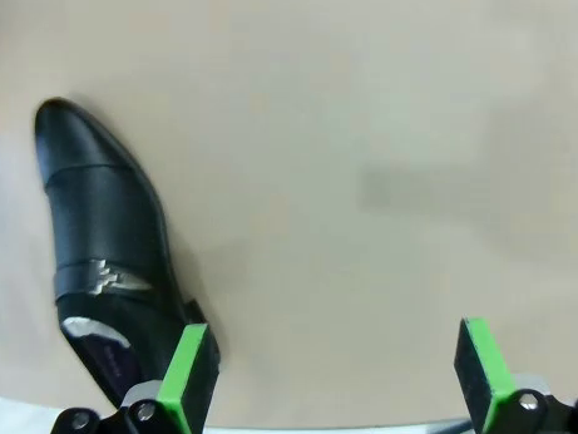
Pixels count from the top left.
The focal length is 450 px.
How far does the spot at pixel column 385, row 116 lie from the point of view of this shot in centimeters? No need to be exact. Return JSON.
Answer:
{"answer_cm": 28}
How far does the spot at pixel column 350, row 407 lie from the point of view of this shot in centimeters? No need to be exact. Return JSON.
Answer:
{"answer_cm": 36}
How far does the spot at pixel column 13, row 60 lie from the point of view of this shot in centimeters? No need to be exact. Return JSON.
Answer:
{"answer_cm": 37}
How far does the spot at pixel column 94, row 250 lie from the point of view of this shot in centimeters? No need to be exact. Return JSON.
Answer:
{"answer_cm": 32}
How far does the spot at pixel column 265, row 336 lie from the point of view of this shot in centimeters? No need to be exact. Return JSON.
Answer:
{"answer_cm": 36}
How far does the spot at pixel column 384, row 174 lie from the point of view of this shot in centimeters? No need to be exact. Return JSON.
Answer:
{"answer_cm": 29}
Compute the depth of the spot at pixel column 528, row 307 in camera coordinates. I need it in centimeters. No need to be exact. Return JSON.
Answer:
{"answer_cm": 28}
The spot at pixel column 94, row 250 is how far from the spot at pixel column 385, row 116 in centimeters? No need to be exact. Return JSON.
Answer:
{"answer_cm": 23}
